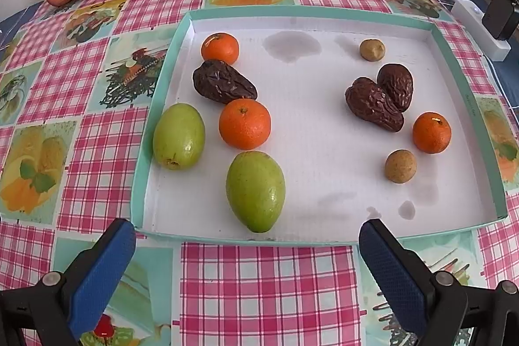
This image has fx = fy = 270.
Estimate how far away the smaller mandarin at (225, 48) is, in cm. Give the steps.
Actual size ≈ 3.5 cm
Endpoints: (201, 43), (239, 51)
Size in pixels = √((239 − 201)² + (51 − 43)²) = 39 px
Distance from the camera = focal length × actual size / size in pixels = 270 × 3.5 / 39 = 24.2 cm
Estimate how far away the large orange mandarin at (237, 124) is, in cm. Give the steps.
Actual size ≈ 3.7 cm
Endpoints: (218, 124), (271, 124)
Size in pixels = 271 − 218 = 53 px
Distance from the camera = focal length × actual size / size in pixels = 270 × 3.7 / 53 = 18.8 cm
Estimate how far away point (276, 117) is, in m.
0.218
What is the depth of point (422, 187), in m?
0.179
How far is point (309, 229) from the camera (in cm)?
17.5
